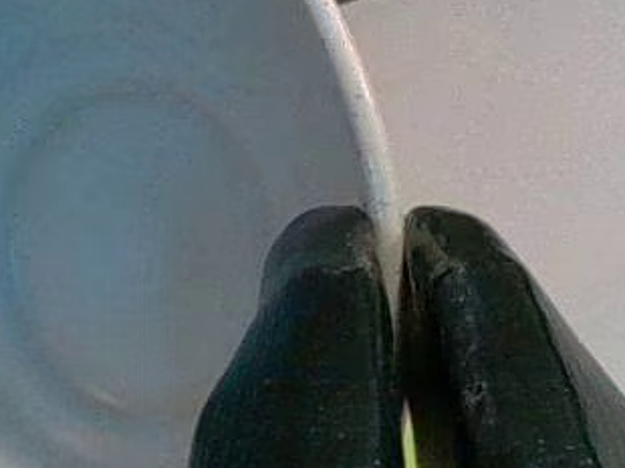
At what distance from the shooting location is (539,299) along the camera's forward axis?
0.075 metres

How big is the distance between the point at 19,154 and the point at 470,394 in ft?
0.391

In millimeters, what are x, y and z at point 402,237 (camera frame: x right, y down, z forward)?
(10, 0, 88)

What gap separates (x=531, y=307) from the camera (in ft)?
0.235

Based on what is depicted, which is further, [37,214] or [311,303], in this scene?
[37,214]

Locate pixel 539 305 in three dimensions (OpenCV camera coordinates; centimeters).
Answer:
(2.0, 0.6, 7.4)

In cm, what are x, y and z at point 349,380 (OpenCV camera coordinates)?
(0.3, 1.1, 6.5)

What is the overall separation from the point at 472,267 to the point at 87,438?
11.1cm

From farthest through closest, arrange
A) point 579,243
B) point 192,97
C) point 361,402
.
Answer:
point 579,243 > point 192,97 > point 361,402

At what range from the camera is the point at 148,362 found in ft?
0.514

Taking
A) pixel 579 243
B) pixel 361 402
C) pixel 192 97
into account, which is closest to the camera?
pixel 361 402

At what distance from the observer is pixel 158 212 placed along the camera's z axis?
148 millimetres

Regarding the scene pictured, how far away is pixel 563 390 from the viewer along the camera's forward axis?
64 mm

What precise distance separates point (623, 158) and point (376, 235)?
33.0 centimetres

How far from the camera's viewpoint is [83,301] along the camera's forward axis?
0.526 feet

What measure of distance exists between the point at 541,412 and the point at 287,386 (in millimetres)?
19

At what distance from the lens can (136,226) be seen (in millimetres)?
151

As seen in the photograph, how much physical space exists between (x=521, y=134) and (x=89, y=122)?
32.1 cm

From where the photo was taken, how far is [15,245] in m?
0.164

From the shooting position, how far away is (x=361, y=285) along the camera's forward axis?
7.4cm

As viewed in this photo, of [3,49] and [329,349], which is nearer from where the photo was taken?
[329,349]

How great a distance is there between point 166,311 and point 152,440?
2.6 cm

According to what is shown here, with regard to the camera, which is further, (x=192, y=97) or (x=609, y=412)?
(x=192, y=97)
